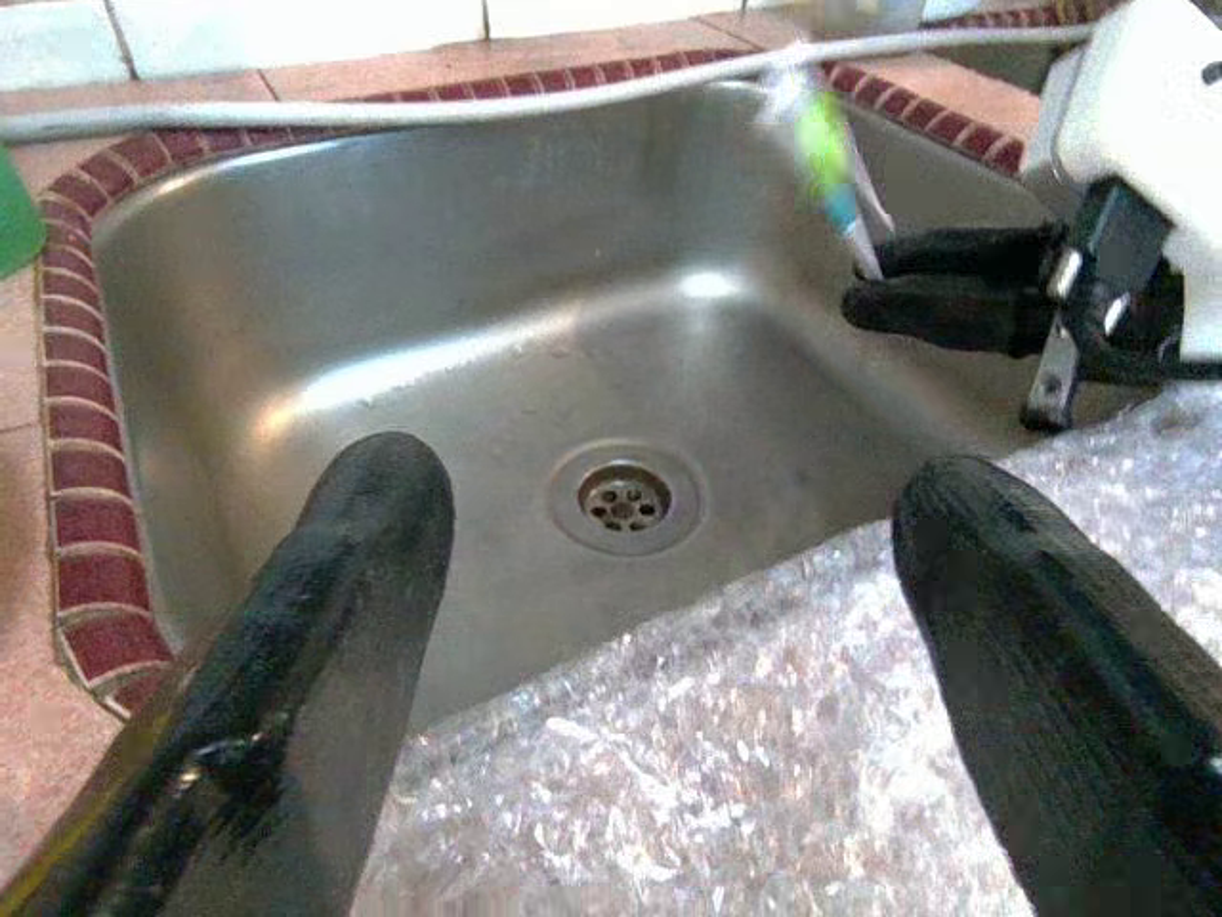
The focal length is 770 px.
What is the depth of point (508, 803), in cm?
11.9
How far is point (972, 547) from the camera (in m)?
0.084
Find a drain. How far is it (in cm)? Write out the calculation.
Position in the image: (625, 497)
Edges: (550, 499), (697, 499)
Size in pixels = 697 - 550 = 147 px
True size: about 8.2 cm
Depth = focal length * true size / size in pixels = 770 * 8.2 / 147 = 43.0 cm
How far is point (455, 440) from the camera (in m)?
0.445
